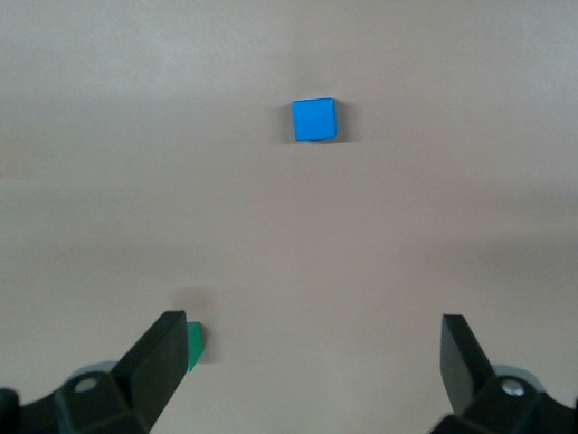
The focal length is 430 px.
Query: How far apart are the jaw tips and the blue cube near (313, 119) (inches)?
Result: Measured from the fingertips, the blue cube near (313, 119) is 15.0 inches away.
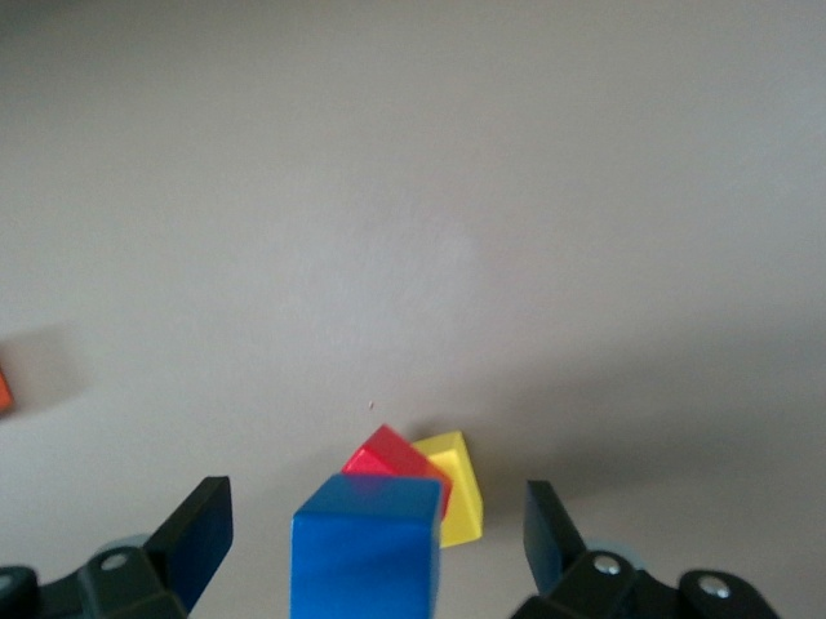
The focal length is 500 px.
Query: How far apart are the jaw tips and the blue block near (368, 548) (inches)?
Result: Measured from the fingertips, the blue block near (368, 548) is 0.7 inches away.
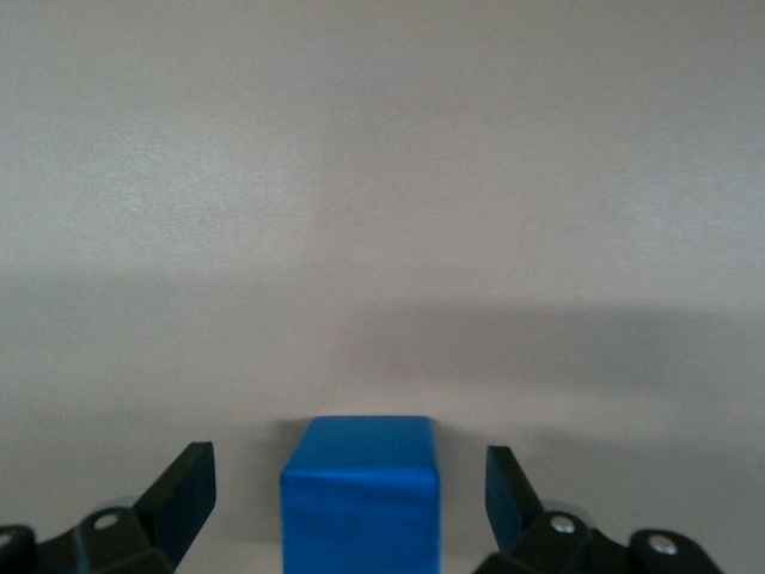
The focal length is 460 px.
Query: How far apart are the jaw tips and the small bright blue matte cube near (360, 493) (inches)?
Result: Measured from the fingertips, the small bright blue matte cube near (360, 493) is 0.9 inches away.
